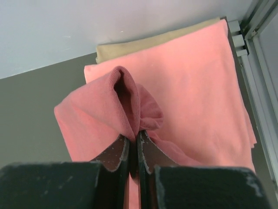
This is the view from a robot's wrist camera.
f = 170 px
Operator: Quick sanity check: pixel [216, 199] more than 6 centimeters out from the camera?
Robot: No.
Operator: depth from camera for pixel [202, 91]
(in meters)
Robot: Roughly 0.239 meters from the viewpoint.
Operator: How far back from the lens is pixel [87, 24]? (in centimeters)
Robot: Approximately 27.0 centimeters.
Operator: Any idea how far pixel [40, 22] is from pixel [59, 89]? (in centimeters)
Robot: It's about 14.8 centimeters.
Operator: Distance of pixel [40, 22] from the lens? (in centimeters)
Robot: Roughly 25.0 centimeters.
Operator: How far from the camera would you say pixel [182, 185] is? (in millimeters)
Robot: Somewhere near 31 millimeters.
